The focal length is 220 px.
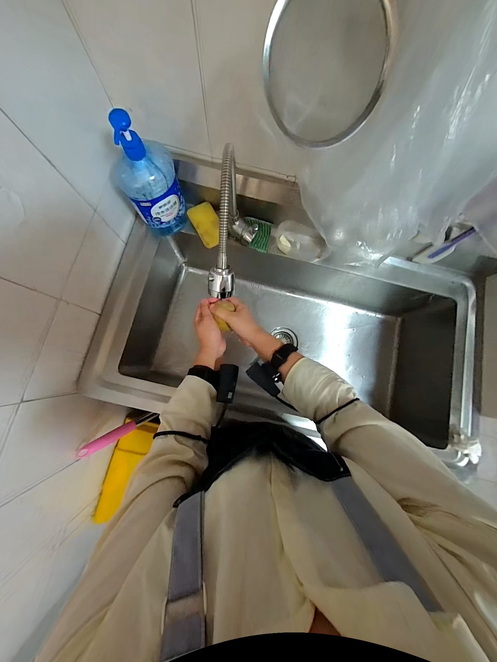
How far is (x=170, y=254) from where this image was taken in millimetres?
682

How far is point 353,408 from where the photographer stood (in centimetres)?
32.4

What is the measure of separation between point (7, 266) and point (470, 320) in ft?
3.34

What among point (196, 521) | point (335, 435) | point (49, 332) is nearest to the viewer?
point (196, 521)

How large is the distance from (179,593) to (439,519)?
215mm

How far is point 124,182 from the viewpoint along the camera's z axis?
437mm

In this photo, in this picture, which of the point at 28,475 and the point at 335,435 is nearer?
the point at 335,435

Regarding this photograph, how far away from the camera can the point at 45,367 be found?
43.1 cm

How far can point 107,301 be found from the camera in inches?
21.88

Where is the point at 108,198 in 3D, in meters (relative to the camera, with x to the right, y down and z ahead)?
(-0.312, -0.295, 0.486)

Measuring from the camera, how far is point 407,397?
69.6 centimetres

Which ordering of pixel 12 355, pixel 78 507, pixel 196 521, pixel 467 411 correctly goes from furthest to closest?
pixel 78 507 > pixel 467 411 > pixel 12 355 > pixel 196 521

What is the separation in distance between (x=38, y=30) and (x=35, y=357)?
485 mm

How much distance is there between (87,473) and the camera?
0.65m

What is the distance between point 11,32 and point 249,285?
0.66m

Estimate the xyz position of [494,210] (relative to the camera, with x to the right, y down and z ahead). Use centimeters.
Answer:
(44.0, -21.6, 39.1)

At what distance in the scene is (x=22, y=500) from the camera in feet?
1.49

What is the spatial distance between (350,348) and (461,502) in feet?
2.17

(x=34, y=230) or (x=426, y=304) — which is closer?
(x=34, y=230)

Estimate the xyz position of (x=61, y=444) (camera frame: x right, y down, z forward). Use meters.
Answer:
(-0.460, 0.279, 0.536)

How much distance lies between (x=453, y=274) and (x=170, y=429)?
0.84m

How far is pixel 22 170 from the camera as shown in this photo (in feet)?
1.04

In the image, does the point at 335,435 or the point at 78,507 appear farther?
the point at 78,507
